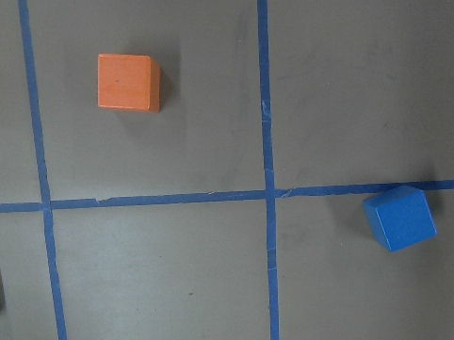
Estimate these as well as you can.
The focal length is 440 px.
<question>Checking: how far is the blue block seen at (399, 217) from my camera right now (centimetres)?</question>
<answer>42.3 cm.</answer>
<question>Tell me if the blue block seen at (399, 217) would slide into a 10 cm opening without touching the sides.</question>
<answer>Yep.</answer>
